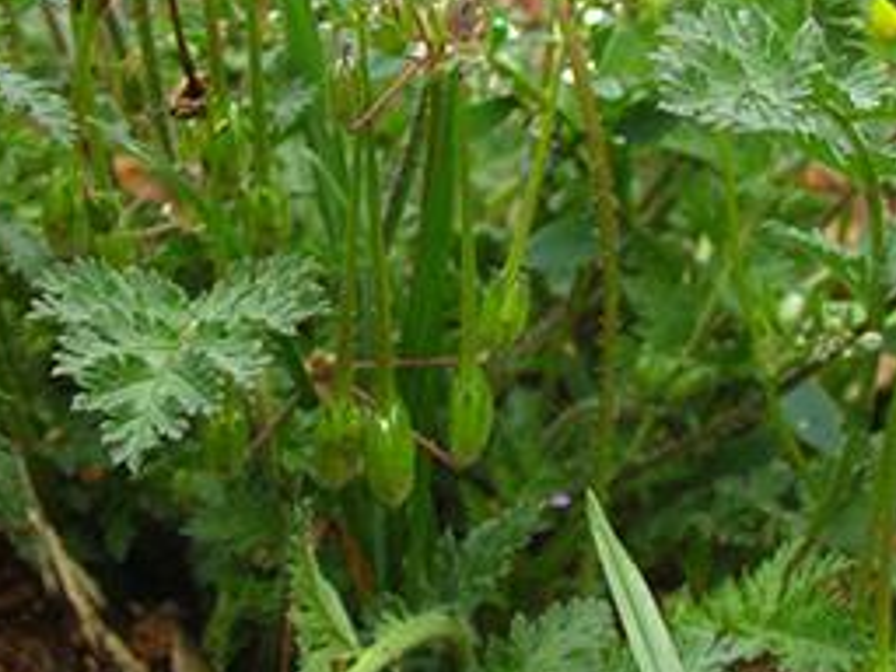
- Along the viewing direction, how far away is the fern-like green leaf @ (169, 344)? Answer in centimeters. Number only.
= 46.4
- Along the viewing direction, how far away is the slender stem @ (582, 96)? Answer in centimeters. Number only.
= 47.0
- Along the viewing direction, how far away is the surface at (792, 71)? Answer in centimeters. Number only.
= 47.2
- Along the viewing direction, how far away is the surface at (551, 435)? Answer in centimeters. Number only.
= 53.4
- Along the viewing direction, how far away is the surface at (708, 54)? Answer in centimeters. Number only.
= 47.3
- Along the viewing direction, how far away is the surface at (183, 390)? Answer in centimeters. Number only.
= 45.5
